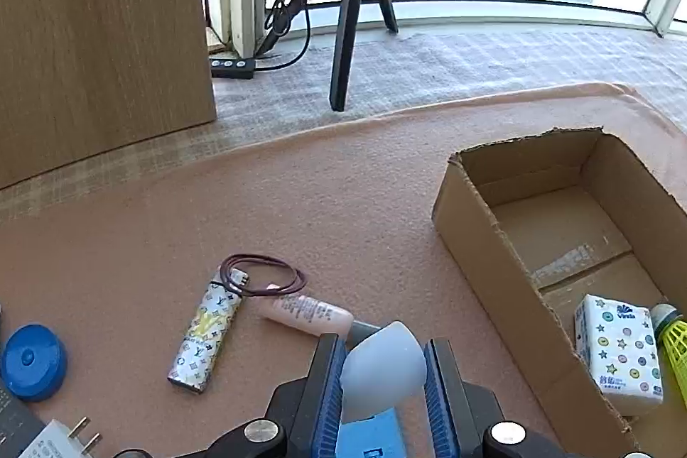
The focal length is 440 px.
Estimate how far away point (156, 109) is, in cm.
33.1
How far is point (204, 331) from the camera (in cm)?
23.5
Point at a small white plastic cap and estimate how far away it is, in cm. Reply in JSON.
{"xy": [383, 371], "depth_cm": 11.0}
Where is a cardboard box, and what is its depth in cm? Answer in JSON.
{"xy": [557, 218], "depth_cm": 34.0}
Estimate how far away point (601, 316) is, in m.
0.254
